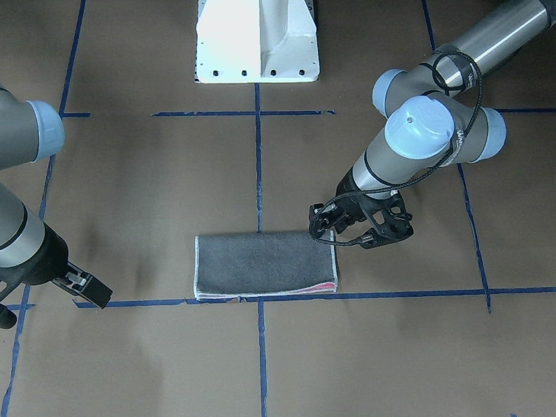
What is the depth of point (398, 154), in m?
0.624
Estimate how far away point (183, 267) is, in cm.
85.1
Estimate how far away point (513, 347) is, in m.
0.817
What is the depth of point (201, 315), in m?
0.817
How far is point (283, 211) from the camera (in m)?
0.904
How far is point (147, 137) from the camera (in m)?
0.961
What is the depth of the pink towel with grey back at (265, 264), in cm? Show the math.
Real span ≈ 11.4 cm
Opposite edges: (264, 233), (266, 296)
Apparent span = sqrt((266 - 264)^2 + (296 - 233)^2) = 63 px
Focal length ≈ 480 px
Distance = focal length * real span / apparent span = 480 * 11.4 / 63 = 86.9 cm
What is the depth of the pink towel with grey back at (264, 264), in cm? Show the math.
Real span ≈ 24.9 cm
Opposite edges: (193, 267), (335, 261)
Apparent span = sqrt((335 - 193)^2 + (267 - 261)^2) = 142 px
Distance = focal length * real span / apparent span = 480 * 24.9 / 142 = 84.2 cm
